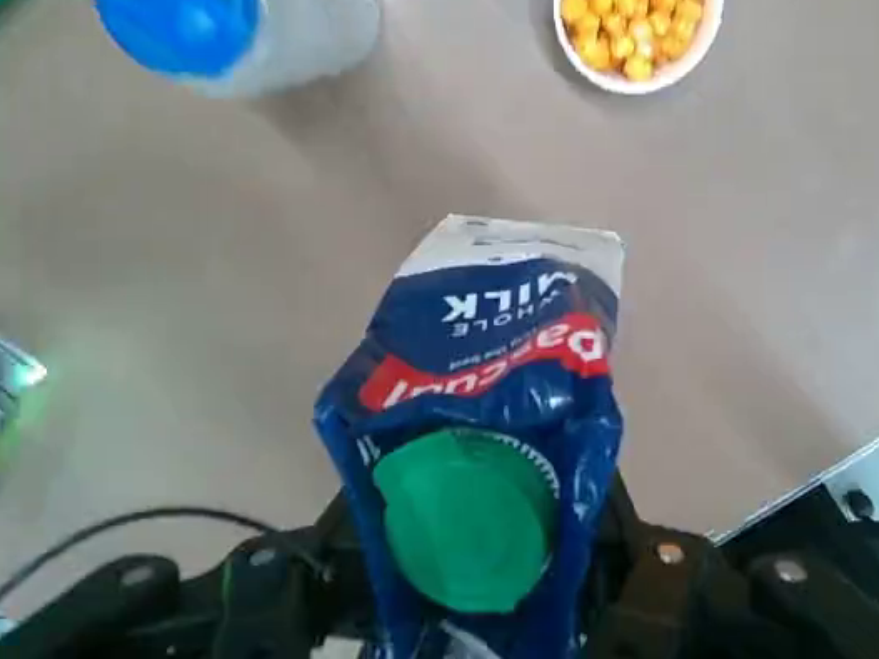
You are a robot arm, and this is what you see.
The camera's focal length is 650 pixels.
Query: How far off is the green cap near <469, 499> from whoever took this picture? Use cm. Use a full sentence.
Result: Along the camera's viewing axis, the green cap near <469, 499> is 9.7 centimetres out.
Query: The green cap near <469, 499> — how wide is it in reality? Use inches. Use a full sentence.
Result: The green cap near <469, 499> is approximately 1.0 inches in width.
